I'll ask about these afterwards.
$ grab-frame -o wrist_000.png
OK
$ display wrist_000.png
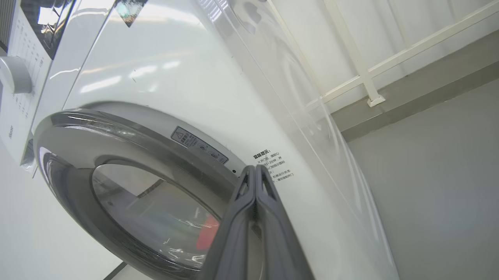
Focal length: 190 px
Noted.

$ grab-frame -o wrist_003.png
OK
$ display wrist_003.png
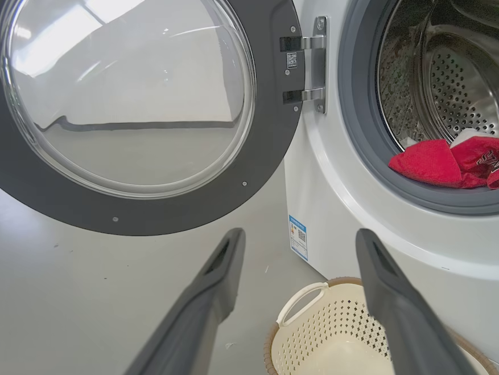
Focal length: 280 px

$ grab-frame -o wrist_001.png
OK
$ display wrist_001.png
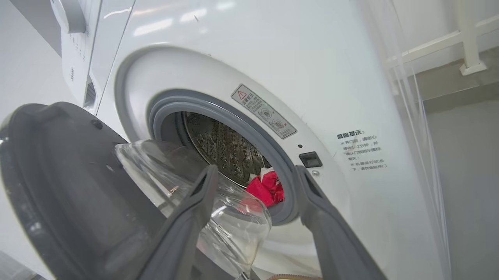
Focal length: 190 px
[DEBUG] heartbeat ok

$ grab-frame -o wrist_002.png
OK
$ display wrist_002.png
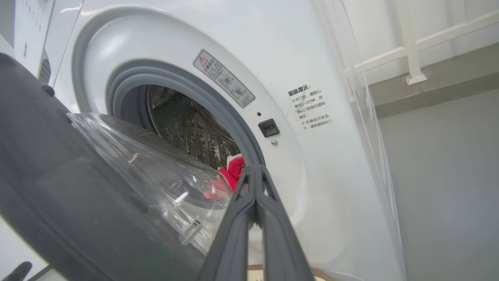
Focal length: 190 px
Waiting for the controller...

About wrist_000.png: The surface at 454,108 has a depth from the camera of 26.6 inches.
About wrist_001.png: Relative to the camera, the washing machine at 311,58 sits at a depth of 5.4 inches.
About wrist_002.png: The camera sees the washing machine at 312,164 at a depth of 8.9 inches.
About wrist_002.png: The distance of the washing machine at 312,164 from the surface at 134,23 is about 10.5 inches.
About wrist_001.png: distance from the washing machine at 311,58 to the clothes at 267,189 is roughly 13.2 inches
